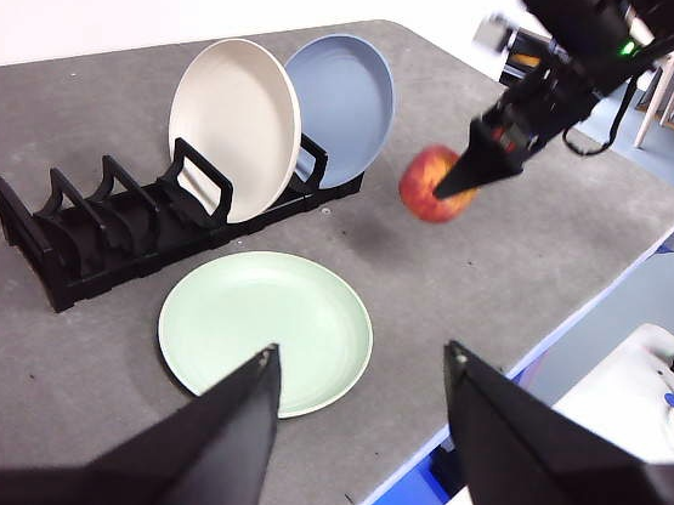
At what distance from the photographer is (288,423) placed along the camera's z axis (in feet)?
1.600

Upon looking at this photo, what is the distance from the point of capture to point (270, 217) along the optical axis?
669mm

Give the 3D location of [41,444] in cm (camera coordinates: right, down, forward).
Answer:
(-22.6, 14.8, 43.8)

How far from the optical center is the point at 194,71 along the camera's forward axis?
64.8 centimetres

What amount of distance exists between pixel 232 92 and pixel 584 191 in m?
0.581

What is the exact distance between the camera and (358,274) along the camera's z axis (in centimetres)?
64.1

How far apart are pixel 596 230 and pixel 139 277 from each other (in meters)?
0.635

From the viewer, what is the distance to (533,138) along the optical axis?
48.6 cm

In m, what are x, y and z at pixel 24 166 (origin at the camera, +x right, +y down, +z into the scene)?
(-0.366, -0.101, 0.670)

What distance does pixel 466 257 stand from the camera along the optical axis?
703 millimetres

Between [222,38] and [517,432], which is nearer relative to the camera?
[517,432]

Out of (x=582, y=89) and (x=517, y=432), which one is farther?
(x=582, y=89)

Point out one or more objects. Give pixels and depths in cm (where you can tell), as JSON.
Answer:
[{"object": "blue plate", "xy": [343, 102], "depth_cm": 71.9}, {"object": "cream-white plate", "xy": [233, 122], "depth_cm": 65.2}, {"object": "plate rack", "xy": [112, 223]}, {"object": "apple", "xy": [431, 182], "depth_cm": 55.1}, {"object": "green plate", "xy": [265, 332], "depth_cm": 55.0}]

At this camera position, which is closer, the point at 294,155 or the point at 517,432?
the point at 517,432

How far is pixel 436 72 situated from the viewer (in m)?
1.116

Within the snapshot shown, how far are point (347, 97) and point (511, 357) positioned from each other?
382mm

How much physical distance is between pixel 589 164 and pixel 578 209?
16.2 centimetres

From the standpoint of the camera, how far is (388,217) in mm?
732
